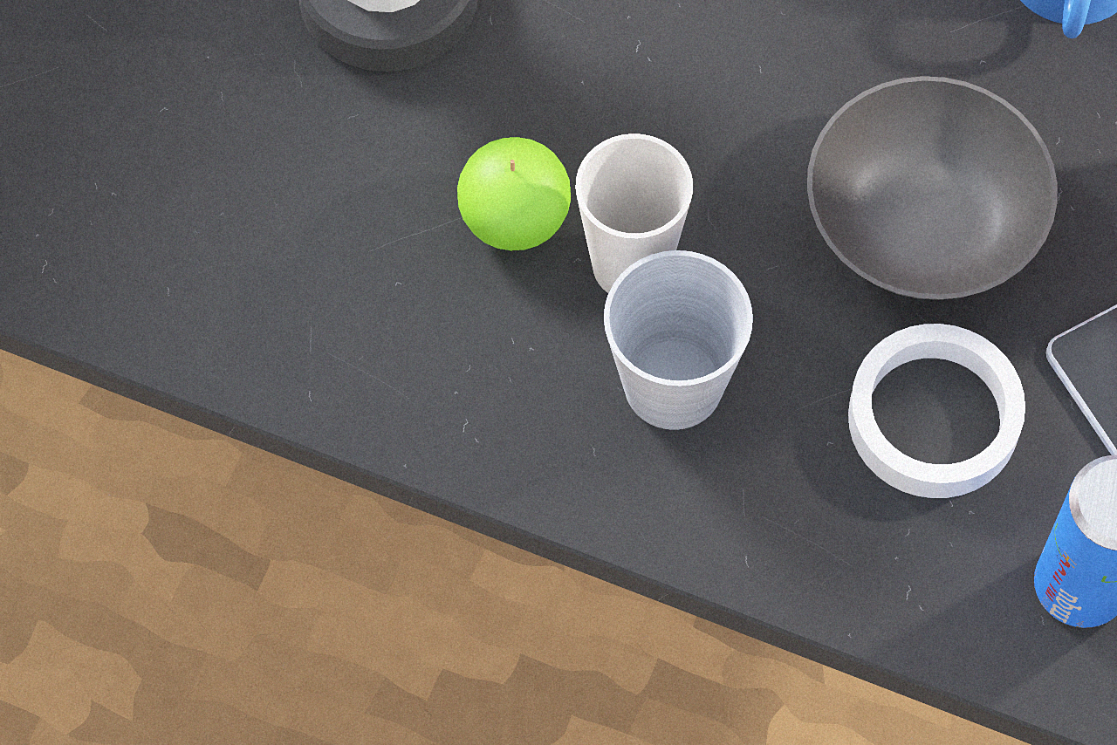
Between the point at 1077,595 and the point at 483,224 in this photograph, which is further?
the point at 483,224

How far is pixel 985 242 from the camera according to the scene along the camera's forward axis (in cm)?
166.8

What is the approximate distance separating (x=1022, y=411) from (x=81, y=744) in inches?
40.64

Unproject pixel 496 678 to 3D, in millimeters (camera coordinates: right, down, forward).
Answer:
(-52, 255, 2368)

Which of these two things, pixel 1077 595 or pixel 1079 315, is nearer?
pixel 1077 595

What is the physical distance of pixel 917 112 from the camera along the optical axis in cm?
168.3

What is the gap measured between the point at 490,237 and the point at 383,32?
0.494 ft

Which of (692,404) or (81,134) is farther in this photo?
(81,134)

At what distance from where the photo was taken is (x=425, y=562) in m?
2.410

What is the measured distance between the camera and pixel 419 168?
169.7 centimetres

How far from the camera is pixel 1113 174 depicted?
5.548 feet

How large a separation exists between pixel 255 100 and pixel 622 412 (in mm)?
300

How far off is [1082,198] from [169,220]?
1.776ft

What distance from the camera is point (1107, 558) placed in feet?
4.830

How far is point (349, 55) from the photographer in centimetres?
170.9

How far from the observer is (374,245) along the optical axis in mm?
1677

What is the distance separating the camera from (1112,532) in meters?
1.459

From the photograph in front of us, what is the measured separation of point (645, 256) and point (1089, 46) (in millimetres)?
333

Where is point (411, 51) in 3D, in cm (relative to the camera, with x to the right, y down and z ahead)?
(-8.8, -19.2, 170.1)

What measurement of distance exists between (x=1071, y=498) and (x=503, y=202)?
37.2 centimetres

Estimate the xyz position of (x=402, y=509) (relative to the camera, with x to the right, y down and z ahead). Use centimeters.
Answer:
(-13.3, 11.7, 242.9)
